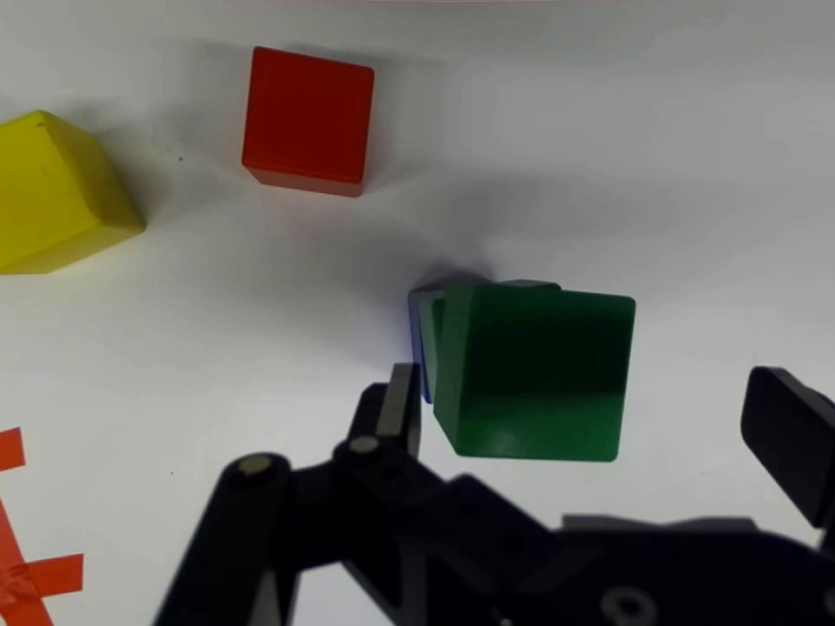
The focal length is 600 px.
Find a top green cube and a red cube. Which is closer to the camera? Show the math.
Top green cube: pixel (544, 361), depth ≈ 17.0 cm
Red cube: pixel (309, 117), depth ≈ 25.0 cm
Comparison: 17.0 < 25.0
Answer: top green cube
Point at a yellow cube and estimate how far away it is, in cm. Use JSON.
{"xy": [21, 192], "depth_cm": 23.2}
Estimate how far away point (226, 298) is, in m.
0.296
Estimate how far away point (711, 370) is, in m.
0.349
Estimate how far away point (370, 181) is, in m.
0.305
